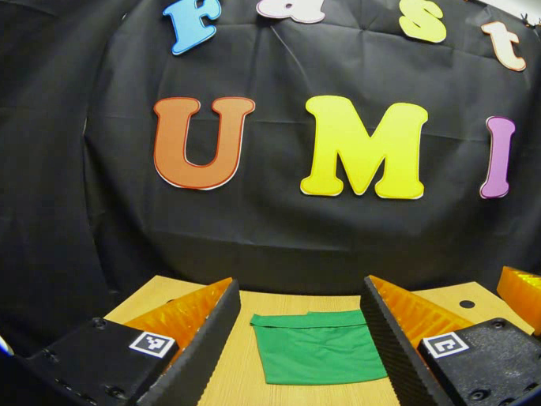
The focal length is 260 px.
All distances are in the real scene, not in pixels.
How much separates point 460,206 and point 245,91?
71.8 centimetres

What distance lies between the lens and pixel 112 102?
2.056 feet

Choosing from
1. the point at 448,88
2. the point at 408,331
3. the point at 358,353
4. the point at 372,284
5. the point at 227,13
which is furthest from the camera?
the point at 227,13

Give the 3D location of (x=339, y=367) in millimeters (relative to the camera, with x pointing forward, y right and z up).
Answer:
(362, 110, -352)

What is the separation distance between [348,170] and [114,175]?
67.5 centimetres

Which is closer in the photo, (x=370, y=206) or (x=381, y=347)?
(x=381, y=347)

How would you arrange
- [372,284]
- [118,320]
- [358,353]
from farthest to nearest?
1. [118,320]
2. [358,353]
3. [372,284]

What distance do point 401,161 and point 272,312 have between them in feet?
1.84

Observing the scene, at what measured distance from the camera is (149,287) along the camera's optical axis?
2.131 feet

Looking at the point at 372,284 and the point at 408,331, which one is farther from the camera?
the point at 372,284

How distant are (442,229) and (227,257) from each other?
2.016ft

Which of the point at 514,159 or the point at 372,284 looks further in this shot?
the point at 514,159

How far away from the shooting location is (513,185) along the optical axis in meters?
0.52

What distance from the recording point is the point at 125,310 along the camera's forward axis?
50.3 centimetres

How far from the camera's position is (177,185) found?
0.68m

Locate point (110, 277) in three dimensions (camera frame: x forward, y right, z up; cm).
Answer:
(72.1, -56.9, -30.6)

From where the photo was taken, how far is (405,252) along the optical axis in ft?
2.06

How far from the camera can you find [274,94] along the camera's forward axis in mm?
630

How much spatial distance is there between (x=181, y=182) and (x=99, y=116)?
38.5cm

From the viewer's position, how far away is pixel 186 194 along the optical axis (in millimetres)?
679

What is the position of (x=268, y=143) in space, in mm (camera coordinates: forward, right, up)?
(643, -6, 176)

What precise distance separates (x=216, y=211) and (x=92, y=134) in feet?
1.64

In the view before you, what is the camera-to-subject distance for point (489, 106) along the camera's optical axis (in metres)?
0.49
